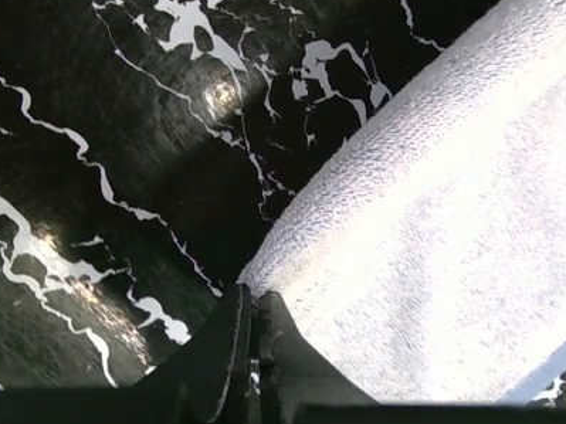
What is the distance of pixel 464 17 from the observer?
0.234 m

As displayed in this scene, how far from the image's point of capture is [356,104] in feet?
0.748

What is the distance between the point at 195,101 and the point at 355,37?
68 mm

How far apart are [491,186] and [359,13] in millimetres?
97

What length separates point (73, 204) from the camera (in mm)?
203

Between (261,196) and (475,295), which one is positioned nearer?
(261,196)

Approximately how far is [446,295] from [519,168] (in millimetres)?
67

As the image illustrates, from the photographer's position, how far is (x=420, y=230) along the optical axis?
245 mm

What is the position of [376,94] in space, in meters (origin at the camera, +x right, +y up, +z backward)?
(0.038, 0.048, -0.230)

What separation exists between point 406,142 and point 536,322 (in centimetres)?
18.3

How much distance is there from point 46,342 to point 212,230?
0.257 feet

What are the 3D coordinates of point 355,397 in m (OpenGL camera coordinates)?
(0.011, -0.027, -0.080)

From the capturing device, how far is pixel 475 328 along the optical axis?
0.270 metres

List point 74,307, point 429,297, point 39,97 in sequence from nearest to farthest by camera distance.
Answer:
point 39,97, point 74,307, point 429,297

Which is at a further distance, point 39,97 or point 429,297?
point 429,297

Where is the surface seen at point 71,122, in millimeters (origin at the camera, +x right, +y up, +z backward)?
(-76, 32, -196)

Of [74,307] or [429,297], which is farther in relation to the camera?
[429,297]

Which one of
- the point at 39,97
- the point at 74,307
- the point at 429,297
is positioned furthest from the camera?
the point at 429,297

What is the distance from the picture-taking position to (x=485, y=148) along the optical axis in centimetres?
24.3

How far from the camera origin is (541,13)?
0.143 m

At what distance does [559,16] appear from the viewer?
14.4cm

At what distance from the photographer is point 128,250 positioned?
0.698 feet

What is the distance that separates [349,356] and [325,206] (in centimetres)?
12.8
